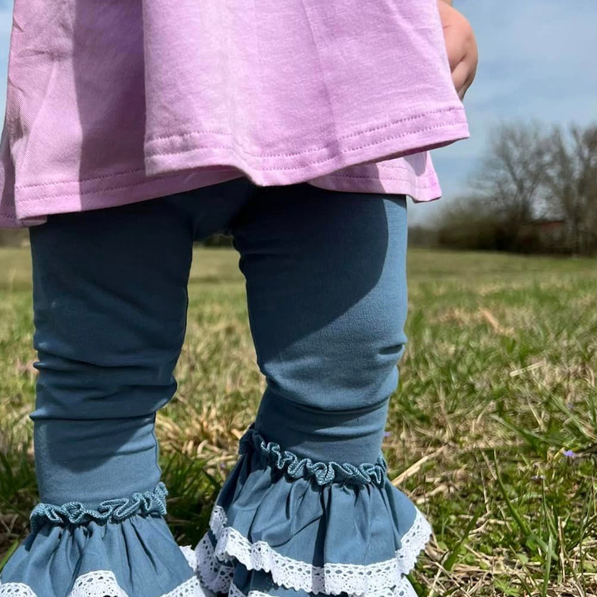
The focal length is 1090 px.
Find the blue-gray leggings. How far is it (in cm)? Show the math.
Location: (144, 325)
Endpoints: (38, 373), (402, 274)
Size in the image = sqrt((402 - 38)**2 + (373 - 274)**2) = 377 px
Actual size ~ 18.0 cm
Depth = focal length * actual size / size in the image = 1090 * 18.0 / 377 = 52.0 cm
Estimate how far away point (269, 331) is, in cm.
53.3
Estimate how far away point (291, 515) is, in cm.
54.3
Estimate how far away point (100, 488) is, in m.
0.522
